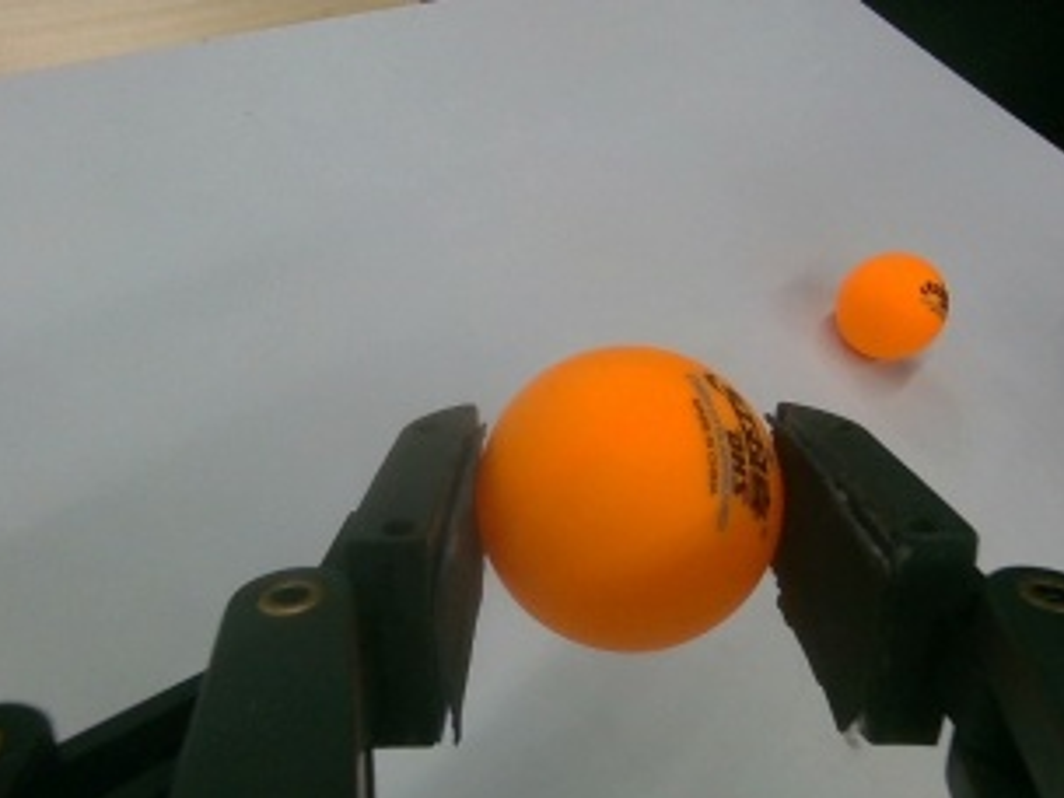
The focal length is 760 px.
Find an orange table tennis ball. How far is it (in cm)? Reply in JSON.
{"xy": [628, 481], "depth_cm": 7.5}
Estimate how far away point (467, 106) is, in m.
0.320
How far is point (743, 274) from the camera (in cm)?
30.8
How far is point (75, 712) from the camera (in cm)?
16.6
